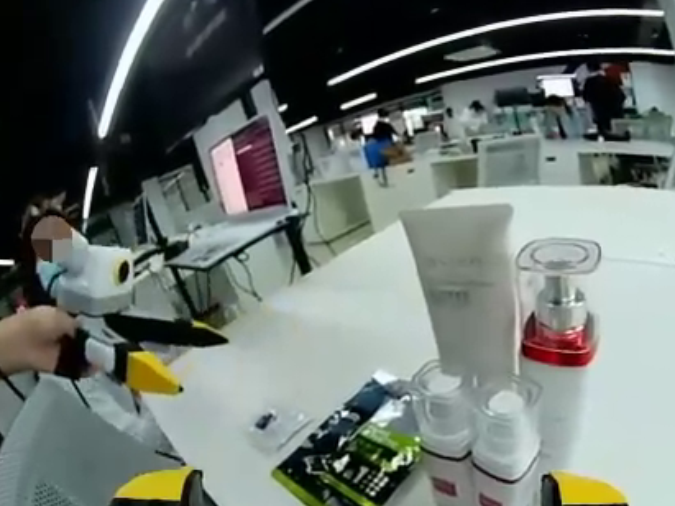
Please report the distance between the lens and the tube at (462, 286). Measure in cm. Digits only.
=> 16.6
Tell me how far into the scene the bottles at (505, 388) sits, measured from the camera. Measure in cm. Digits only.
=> 12.5
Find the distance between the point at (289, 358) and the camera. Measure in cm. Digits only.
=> 44.5
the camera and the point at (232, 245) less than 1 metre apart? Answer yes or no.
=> yes
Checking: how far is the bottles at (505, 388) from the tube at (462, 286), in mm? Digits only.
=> 57
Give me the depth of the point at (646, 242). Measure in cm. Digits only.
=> 43.7
